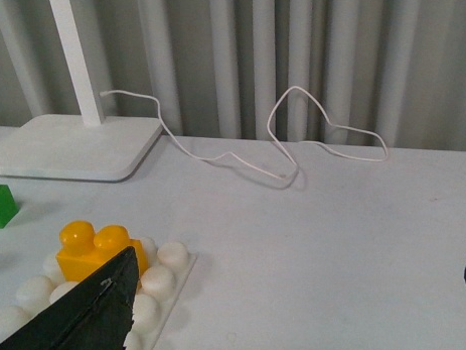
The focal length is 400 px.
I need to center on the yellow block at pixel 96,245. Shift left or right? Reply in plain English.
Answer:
Looks like left.
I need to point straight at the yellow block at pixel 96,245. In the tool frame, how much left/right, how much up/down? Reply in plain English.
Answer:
It's 13.5 cm to the left and 13.6 cm down.
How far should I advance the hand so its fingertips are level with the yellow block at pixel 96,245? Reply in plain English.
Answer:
About 15.9 cm, forward only.
